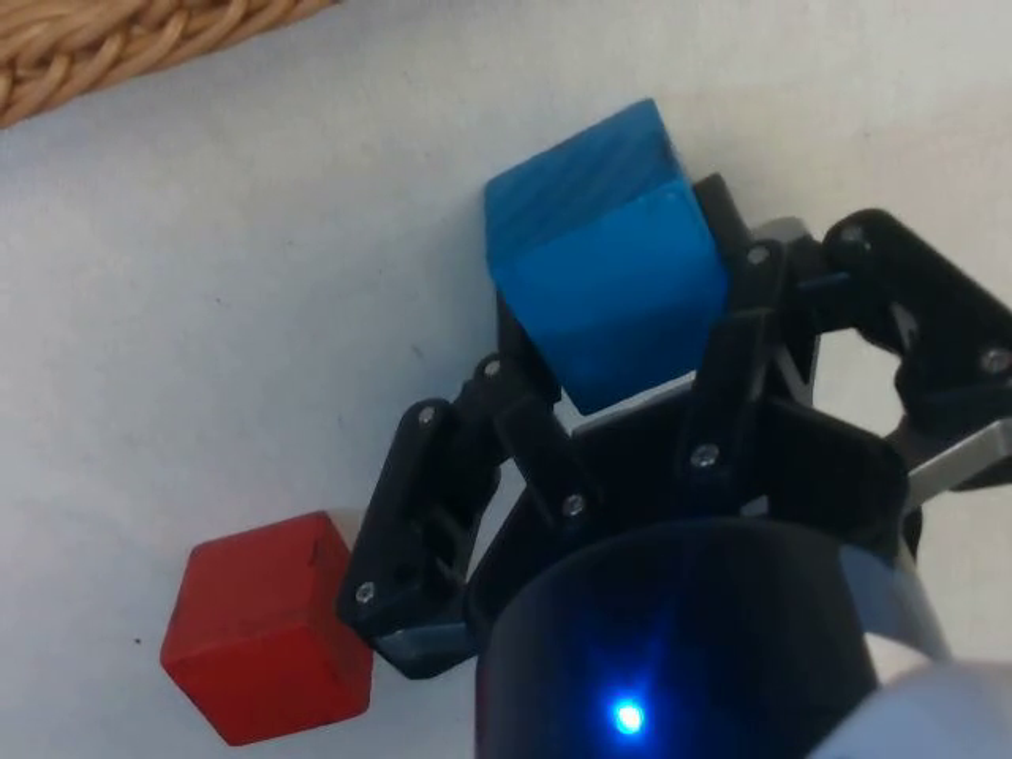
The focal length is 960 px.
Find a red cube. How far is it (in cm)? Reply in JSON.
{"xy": [258, 649], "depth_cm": 28.8}
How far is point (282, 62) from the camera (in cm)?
23.6
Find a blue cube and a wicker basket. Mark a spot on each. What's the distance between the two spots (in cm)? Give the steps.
Blue cube: at (606, 268), depth ~ 20.7 cm
Wicker basket: at (65, 48), depth ~ 16.9 cm
Difference in the image plane ~ 10.4 cm
Depth difference = 20.7 - 16.9 = 3.8 cm
Total distance = sqrt(difference in the image plane**2 + depth difference**2) = sqrt(10.4**2 + 3.8**2) = 11.1 cm
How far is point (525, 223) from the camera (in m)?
0.227
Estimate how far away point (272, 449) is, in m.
0.308
